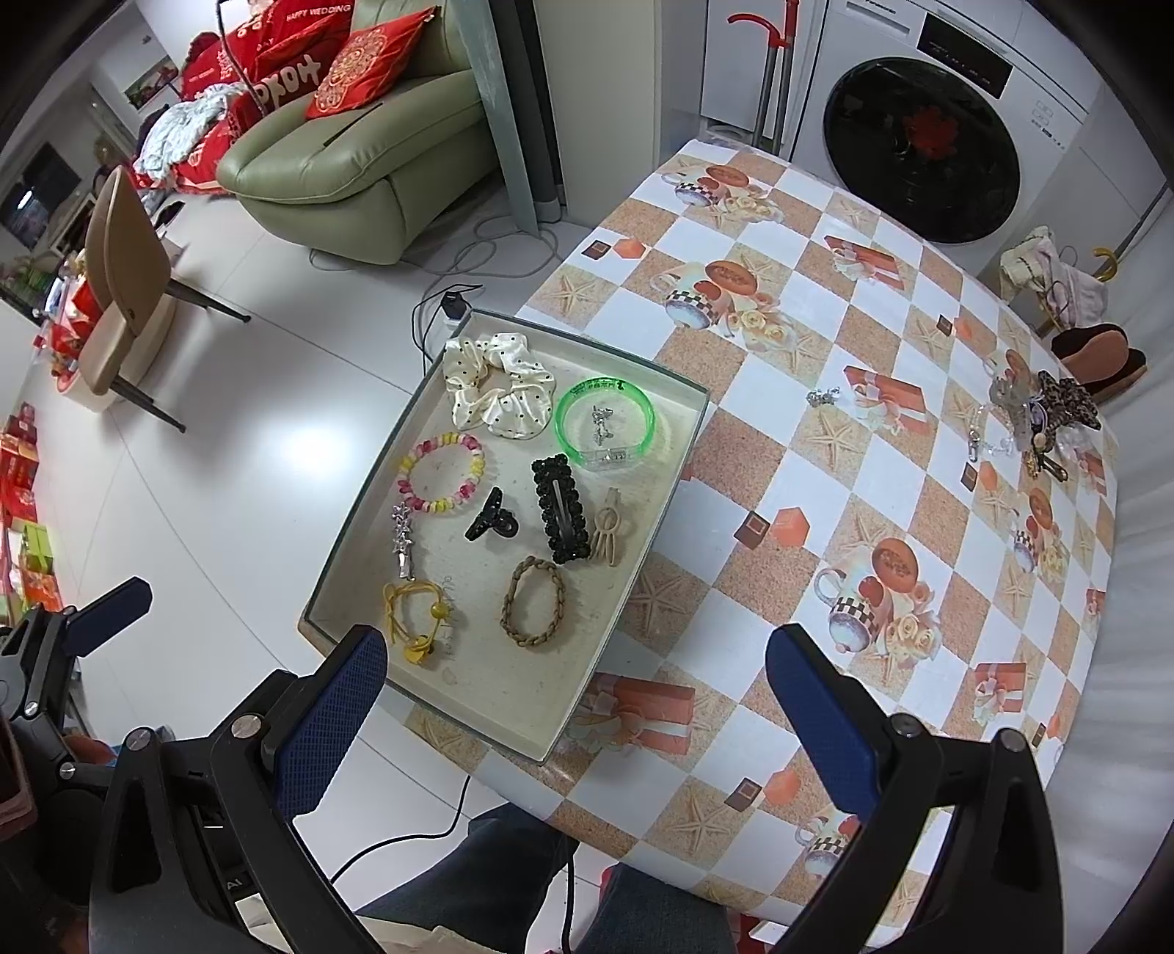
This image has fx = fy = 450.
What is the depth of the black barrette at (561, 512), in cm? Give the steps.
Physical span ≈ 7.9 cm
Endpoints: (549, 458), (573, 559)
Span in the image = √((573 − 549)² + (559 − 458)²) = 104 px
Distance from the camera = focal length × physical span / span in the image = 450 × 7.9 / 104 = 34.2 cm
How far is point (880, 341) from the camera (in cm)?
35.2
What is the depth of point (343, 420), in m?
1.03
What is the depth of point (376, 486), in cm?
33.2
